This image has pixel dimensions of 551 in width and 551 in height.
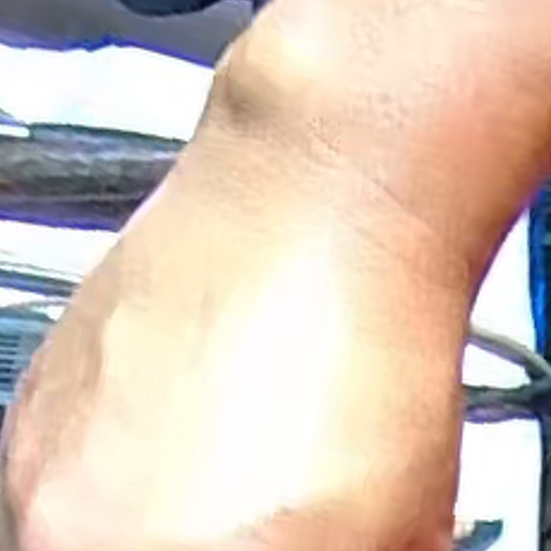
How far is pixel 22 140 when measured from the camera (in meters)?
0.569

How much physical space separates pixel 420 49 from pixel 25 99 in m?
0.442

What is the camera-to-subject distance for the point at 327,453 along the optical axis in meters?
0.217

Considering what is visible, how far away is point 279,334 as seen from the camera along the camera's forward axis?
0.731 ft

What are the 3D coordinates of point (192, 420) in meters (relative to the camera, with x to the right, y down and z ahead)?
(-0.013, 0.023, 0.221)

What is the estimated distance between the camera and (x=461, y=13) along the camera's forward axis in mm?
222

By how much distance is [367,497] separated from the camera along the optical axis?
0.716 feet

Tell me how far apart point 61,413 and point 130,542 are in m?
0.031

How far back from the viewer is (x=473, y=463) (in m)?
0.514

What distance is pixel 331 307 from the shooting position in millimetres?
222

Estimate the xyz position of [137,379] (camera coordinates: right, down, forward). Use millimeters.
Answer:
(-23, 17, 228)

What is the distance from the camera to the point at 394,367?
0.733 ft

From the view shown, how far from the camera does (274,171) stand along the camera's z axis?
0.228 metres

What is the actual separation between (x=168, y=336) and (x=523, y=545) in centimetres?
29.6

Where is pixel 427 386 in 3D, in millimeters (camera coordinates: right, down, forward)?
(25, 18, 225)

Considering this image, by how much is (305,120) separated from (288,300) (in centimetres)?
3.0
